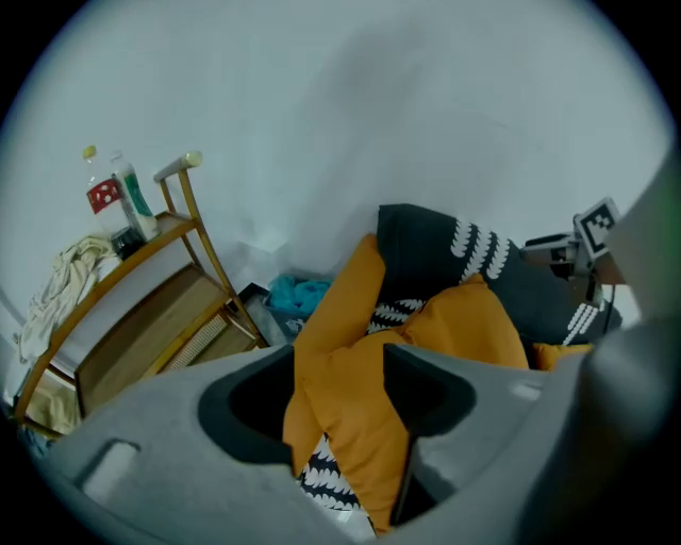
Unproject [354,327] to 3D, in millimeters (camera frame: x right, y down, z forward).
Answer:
(26, 103, 273)

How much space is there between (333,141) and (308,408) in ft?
1.93

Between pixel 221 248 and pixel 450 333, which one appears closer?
pixel 450 333

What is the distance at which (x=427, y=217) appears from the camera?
387 millimetres

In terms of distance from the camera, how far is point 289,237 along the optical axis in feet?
2.16

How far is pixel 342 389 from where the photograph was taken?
17.1 cm

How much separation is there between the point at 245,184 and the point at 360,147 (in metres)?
0.49

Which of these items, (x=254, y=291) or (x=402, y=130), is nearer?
(x=402, y=130)

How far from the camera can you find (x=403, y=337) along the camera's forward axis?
25.2cm

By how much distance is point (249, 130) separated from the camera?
0.42 metres

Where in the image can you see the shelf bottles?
[133, 204]

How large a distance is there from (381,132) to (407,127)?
66 millimetres

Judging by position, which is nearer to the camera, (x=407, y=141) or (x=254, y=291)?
(x=407, y=141)

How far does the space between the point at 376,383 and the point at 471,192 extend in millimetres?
488

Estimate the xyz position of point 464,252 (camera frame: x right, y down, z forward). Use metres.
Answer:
(0.331, -0.044, 0.365)

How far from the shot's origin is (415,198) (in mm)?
405

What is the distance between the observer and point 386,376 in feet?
0.27

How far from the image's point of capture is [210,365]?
0.168 feet
